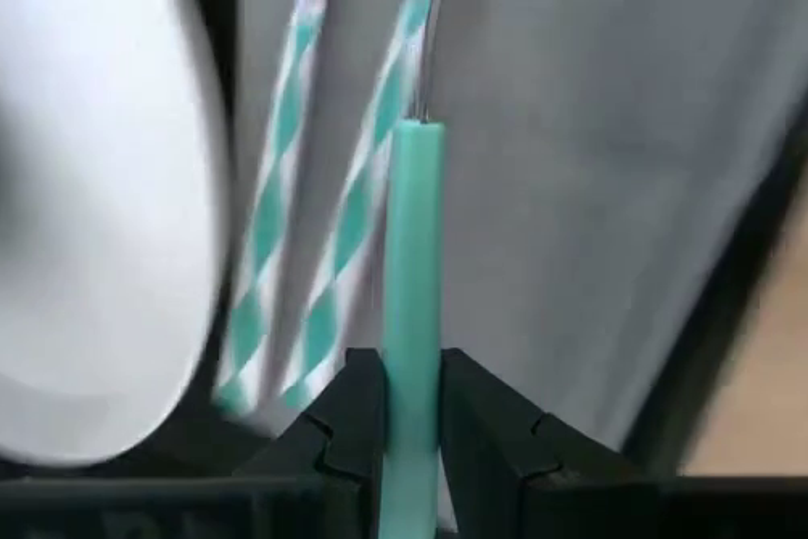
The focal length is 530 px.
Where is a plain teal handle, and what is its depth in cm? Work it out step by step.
Position in the image: (414, 330)
Opposite edges: (381, 348), (439, 350)
Size in pixels = sqrt((439 - 381)^2 + (350 - 348)^2) = 58 px
Physical size: about 1.1 cm
Depth = focal length * physical size / size in pixels = 530 * 1.1 / 58 = 10.1 cm
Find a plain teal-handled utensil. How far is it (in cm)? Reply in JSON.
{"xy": [414, 242], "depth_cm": 9.3}
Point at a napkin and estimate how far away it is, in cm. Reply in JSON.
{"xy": [615, 193], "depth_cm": 12.1}
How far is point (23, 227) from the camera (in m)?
0.202
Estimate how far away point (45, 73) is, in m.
0.168
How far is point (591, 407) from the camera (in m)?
0.144
